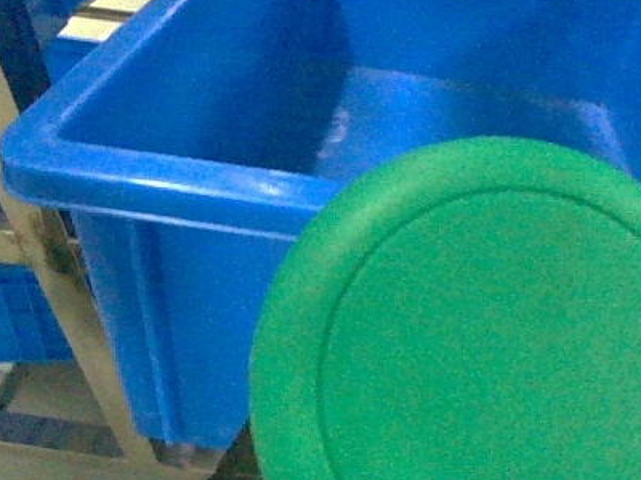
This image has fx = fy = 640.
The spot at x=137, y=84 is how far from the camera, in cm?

Depth: 26.3 centimeters.

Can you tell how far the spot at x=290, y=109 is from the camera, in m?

Estimated at 0.583 meters.

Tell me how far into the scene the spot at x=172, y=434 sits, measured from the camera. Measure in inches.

It's 12.2 inches away.

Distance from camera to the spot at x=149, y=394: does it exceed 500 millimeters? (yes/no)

no

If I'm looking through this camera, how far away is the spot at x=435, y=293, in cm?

I'd say 6.8 centimeters.

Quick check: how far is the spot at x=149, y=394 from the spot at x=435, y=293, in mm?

241 millimeters or so.

